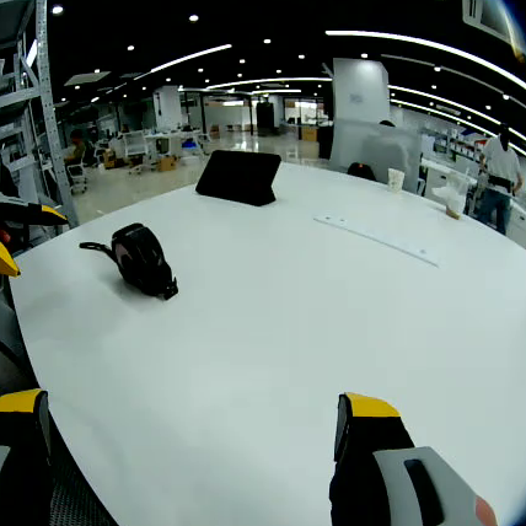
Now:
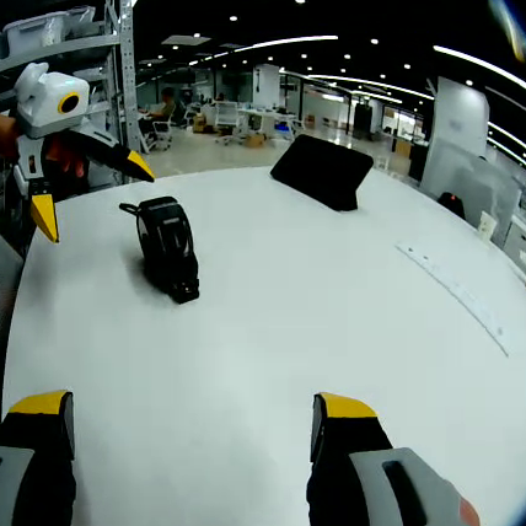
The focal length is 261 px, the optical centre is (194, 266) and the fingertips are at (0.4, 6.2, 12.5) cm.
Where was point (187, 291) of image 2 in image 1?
[169, 289]
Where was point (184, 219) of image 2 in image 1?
[154, 237]
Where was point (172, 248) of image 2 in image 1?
[151, 260]
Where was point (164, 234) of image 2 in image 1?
[142, 250]
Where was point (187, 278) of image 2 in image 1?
[166, 280]
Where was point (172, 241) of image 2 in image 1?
[150, 254]
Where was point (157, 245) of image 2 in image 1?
[139, 260]
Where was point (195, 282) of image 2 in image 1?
[173, 281]
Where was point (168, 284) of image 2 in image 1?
[153, 288]
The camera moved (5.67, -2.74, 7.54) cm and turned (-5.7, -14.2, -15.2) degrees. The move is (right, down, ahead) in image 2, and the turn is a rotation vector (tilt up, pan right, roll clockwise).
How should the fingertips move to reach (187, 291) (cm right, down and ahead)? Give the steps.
Same point in image 1: (169, 289)
Lens distortion: small
Corrected for the turn = (169, 289) rotated by (5.7, 14.2, 15.2) degrees = (232, 264)
Shift in x = 232 - 187 = 45 px
Pixels from centre = 232 - 194 = 38 px
Depth = (focal length * move right - pixels from centre * move ahead) / shift = (261 * 5.67 - 38 * 7.54) / 45 = (1479.87 - 286.52) / 45 = 1193.35 / 45 = 26.5 cm
Right of the camera = (x - centre x) * depth / focal length = (187 - 194) * 26.5 / 261 = -0.7 cm
Down from the camera = (y - centre y) * depth / focal length = (291 - 266) * 26.5 / 261 = 2.5 cm
Offset = (right, down, depth) - fingertips = (-0.7, 2.5, 26.5) - (0.4, 6.2, 12.5) = (-1.1, -3.7, 14.0) cm
Between the fingers? no
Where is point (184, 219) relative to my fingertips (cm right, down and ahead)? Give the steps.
Same point in image 1: (154, 237)
Lens distortion: small
Corrected for the turn = (154, 237) rotated by (5.7, 14.2, 15.2) degrees = (231, 210)
Shift in x = 231 - 184 = 47 px
Pixels from centre = 231 - 194 = 37 px
Depth = (focal length * move right - pixels from centre * move ahead) / shift = (261 * 5.67 - 37 * 7.54) / 47 = (1479.87 - 278.98) / 47 = 1200.89 / 47 = 25.6 cm
Right of the camera = (x - centre x) * depth / focal length = (184 - 194) * 25.6 / 261 = -1.0 cm
Down from the camera = (y - centre y) * depth / focal length = (219 - 266) * 25.6 / 261 = -4.6 cm
Offset = (right, down, depth) - fingertips = (-1.0, -4.6, 25.6) - (0.4, 6.2, 12.5) = (-1.4, -10.8, 13.1) cm
Between the fingers? no
